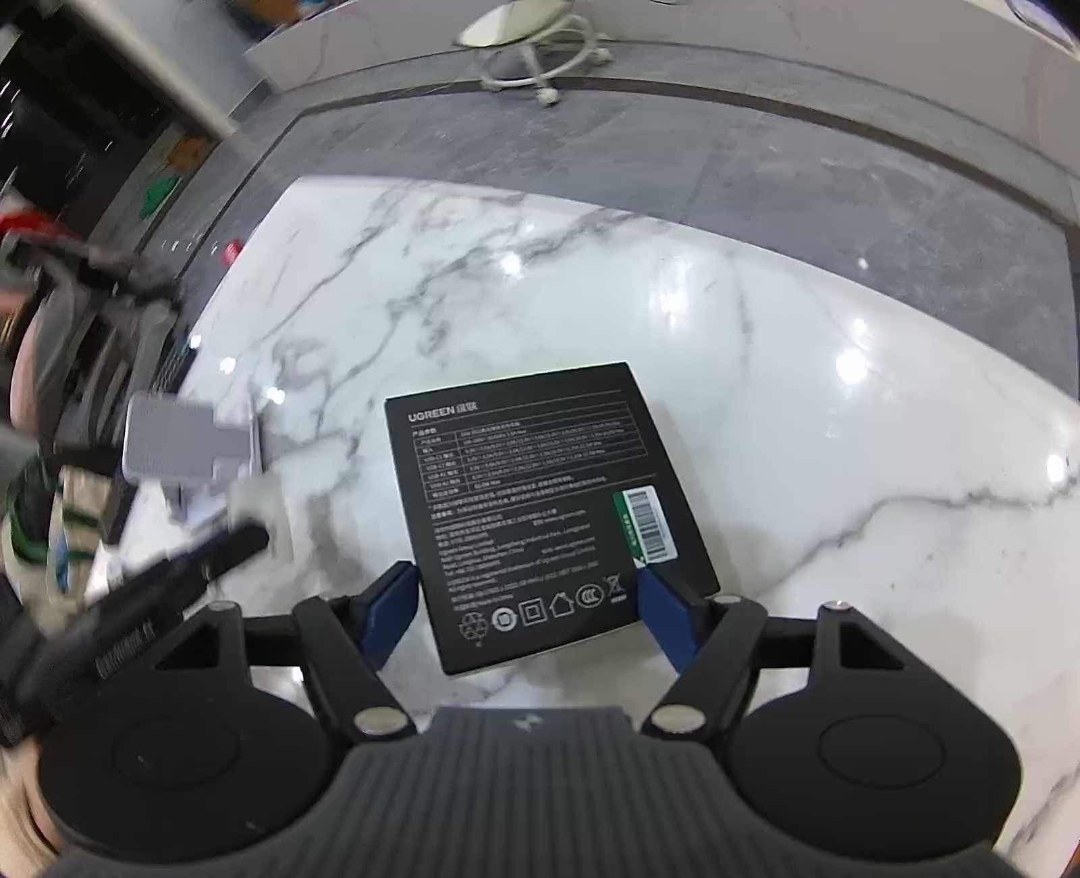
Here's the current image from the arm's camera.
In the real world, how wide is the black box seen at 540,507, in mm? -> around 76 millimetres
